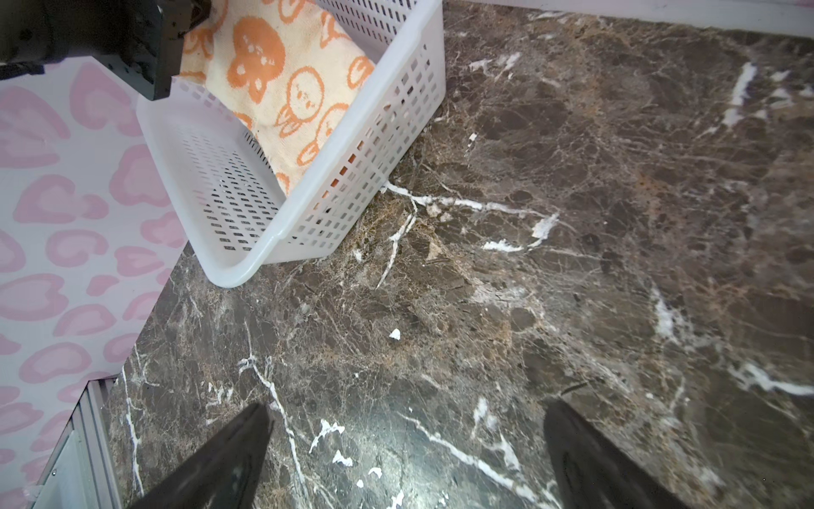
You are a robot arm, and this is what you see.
Where would you grab the white basket near column 247, row 228, its left or right side, to pull it in toward the middle of the image? Answer in JSON. Answer: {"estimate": "right"}
To spot the white basket near column 247, row 228 near the end of an edge-to-edge sweep of the photo, should the sweep begin at the right or left edge? Answer in JSON. Answer: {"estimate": "right"}
